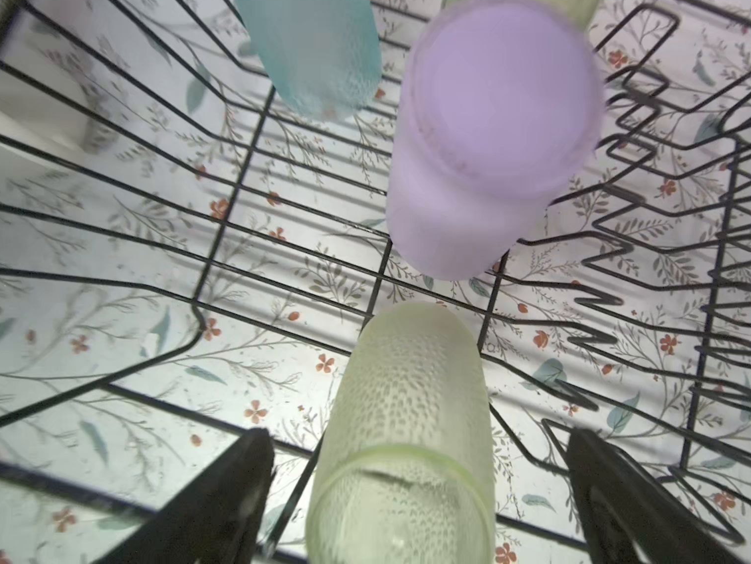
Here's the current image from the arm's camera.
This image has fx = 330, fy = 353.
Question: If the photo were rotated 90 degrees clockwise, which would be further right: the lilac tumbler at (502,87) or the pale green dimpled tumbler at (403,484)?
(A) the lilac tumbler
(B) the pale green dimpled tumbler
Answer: A

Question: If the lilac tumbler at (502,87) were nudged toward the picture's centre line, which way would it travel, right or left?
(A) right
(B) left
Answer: B

